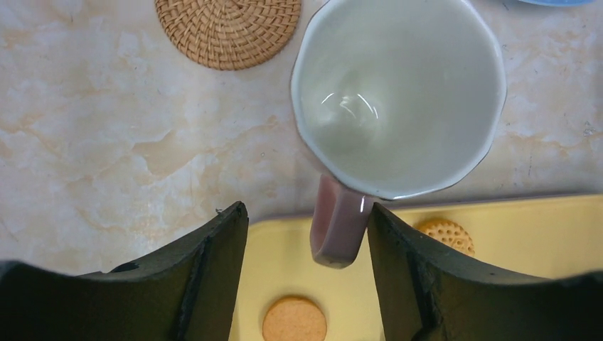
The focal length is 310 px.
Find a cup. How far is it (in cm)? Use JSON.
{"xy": [371, 116], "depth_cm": 22.5}
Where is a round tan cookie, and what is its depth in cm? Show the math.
Location: (294, 320)
Edge pixels: (264, 318), (325, 318)
Size in pixels = 325 - 264 = 61 px
Real size ≈ 4.1 cm
Distance = focal length × real size / size in pixels = 310 × 4.1 / 61 = 20.8 cm
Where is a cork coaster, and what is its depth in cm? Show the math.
Location: (229, 33)
Edge pixels: (167, 35), (291, 35)
Size in pixels = 291 - 167 = 124 px
Real size ≈ 8.5 cm
Distance = focal length × real size / size in pixels = 310 × 8.5 / 124 = 21.2 cm
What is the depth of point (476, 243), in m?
0.224
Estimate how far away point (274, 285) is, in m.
0.212
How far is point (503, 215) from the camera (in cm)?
22.5
